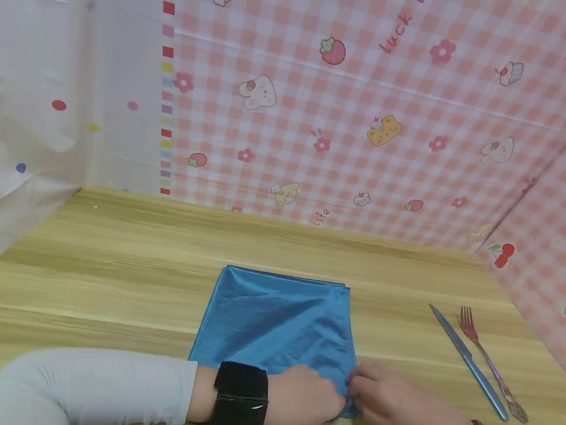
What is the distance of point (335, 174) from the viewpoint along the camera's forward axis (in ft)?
2.142

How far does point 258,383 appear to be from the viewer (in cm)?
30.1

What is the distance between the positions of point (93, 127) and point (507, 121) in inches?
31.86

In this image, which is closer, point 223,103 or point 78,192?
point 223,103

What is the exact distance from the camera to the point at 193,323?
0.459m

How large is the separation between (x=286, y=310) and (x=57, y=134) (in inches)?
20.81

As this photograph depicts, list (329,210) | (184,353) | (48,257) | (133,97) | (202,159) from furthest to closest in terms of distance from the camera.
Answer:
(329,210) > (202,159) > (133,97) > (48,257) > (184,353)

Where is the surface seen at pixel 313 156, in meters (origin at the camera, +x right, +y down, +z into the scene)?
(0.064, -0.132, 0.621)

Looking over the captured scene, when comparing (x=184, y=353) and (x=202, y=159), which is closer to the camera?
(x=184, y=353)

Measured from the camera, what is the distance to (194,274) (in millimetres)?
535

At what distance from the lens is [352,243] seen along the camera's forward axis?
0.712 m

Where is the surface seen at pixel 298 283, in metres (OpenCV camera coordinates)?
(0.029, 0.149, 0.555)

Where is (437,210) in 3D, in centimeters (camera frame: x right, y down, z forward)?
(36.9, -0.6, 70.2)

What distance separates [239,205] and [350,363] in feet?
1.443

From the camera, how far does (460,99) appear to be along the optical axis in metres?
0.542

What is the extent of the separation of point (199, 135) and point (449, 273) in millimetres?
667

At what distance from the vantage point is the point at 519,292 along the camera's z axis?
0.649 m

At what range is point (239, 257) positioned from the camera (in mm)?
590

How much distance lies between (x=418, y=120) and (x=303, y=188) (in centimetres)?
27.9

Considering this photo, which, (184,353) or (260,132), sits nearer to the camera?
(184,353)

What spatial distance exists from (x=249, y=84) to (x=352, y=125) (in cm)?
21.4

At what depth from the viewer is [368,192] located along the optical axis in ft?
2.239

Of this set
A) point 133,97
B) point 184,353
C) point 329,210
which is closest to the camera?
point 184,353
